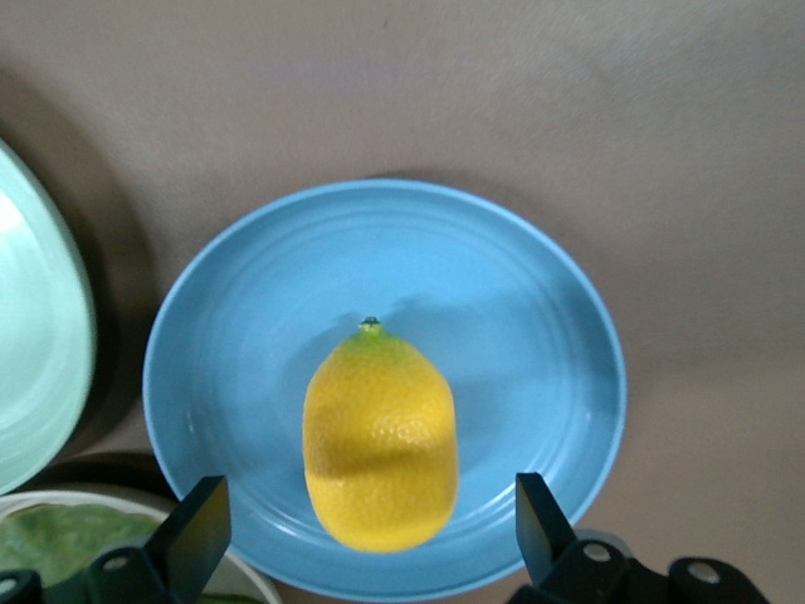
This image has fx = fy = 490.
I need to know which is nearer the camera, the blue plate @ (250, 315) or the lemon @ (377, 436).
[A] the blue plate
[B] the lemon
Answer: B
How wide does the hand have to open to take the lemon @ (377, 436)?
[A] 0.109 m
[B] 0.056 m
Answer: B
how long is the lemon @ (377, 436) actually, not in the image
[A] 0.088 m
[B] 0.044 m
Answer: A
